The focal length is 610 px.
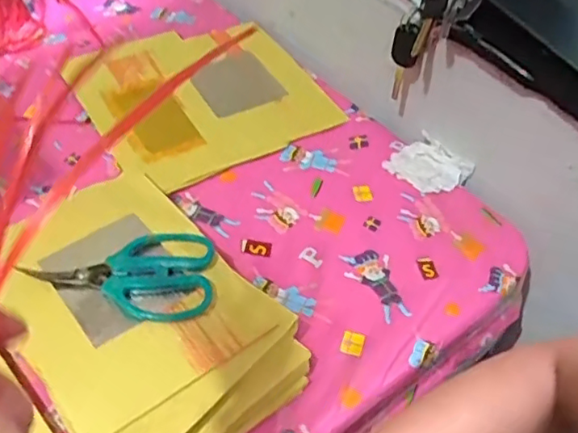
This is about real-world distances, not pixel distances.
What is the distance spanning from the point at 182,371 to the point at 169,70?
1.380ft

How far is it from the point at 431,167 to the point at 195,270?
27.9cm

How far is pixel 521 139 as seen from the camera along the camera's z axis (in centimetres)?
56.6

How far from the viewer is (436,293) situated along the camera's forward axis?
1.775 ft

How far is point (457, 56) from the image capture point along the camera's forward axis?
0.584 meters

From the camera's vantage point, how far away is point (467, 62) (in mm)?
581

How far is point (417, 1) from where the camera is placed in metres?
0.608

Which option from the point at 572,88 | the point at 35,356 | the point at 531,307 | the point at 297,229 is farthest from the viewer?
the point at 531,307

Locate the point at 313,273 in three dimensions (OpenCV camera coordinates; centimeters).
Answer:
(2.2, 5.2, 55.5)

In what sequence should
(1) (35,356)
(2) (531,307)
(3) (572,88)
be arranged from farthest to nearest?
(2) (531,307) > (3) (572,88) > (1) (35,356)

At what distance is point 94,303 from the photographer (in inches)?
18.73

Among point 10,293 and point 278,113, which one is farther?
point 278,113

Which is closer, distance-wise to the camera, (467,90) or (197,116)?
(467,90)

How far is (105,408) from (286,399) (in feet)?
0.436

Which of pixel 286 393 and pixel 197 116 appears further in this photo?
pixel 197 116

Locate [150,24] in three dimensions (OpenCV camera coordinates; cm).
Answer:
(-18.4, -25.5, 81.1)

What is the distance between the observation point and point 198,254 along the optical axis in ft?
1.677

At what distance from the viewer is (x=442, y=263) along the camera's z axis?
0.566 metres

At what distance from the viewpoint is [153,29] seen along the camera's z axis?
0.808 metres

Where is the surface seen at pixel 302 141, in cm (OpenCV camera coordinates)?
(1.5, -8.1, 66.5)

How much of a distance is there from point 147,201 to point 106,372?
6.85 inches

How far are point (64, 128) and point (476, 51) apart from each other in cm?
43.5

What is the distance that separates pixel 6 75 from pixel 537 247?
0.629 metres
